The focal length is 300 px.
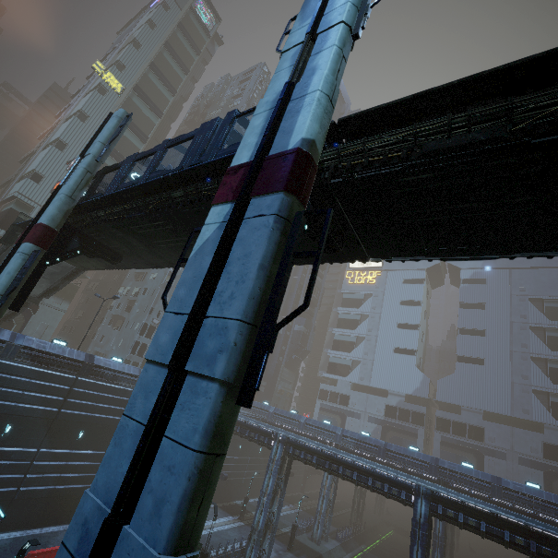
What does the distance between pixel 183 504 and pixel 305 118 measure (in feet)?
22.8

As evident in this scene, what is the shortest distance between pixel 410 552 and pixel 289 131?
96.8ft

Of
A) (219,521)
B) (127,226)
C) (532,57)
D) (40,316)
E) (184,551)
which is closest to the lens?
(184,551)

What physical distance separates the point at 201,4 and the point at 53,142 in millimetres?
41571

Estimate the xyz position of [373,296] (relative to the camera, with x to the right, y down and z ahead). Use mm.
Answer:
(24627, 4661, 76764)

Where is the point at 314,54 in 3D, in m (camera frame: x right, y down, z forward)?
(0.89, -5.67, 7.60)

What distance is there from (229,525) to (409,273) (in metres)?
63.8

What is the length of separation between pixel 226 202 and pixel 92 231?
1299 centimetres

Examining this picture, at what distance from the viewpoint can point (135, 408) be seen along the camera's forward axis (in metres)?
4.83

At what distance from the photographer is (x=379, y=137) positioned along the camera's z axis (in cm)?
678

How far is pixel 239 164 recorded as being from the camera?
22.1 ft

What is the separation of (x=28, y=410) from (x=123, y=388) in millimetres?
7626

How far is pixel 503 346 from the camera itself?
57.3 meters

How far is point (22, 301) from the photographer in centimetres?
1414

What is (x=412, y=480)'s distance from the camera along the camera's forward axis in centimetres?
2279

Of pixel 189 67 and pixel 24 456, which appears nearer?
pixel 24 456

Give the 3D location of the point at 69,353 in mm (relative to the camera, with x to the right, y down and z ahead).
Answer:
(-19059, 6837, 26972)

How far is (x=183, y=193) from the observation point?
10.9 m

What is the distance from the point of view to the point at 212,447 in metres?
3.95

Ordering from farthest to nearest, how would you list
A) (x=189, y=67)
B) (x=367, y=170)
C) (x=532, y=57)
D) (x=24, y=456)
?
(x=189, y=67), (x=24, y=456), (x=367, y=170), (x=532, y=57)

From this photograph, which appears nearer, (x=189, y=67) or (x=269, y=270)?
(x=269, y=270)

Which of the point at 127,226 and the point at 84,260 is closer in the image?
the point at 127,226

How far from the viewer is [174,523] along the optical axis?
3563 millimetres
